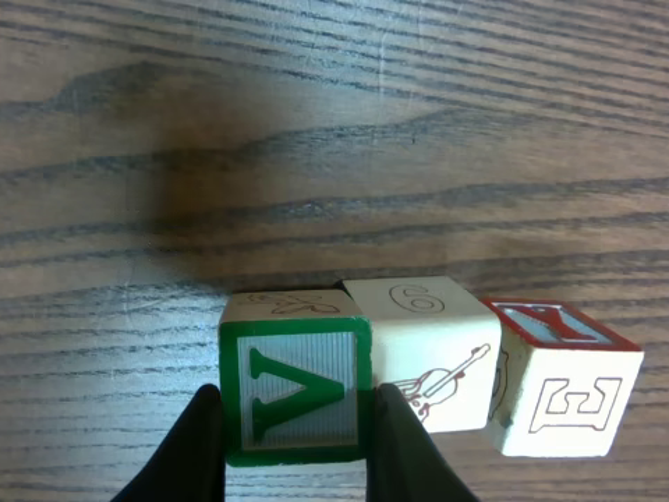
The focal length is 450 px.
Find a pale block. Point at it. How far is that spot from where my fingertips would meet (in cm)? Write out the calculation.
Where the fingertips would meet: pixel (286, 412), depth ≈ 9.5 cm
Pale block: pixel (569, 364), depth ≈ 10.3 cm
Forward = object depth - fingertip depth = 10.3 - 9.5 = 0.8 cm
Right of the fingertips ≈ 6.5 cm
Down from the fingertips ≈ -0.8 cm
Total distance = √(forward² + right² + down²) = √(0.8² + 6.5² + (-0.8)²) = 6.6 cm
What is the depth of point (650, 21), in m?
0.111
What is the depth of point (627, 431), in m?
0.151
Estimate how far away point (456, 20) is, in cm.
10.6
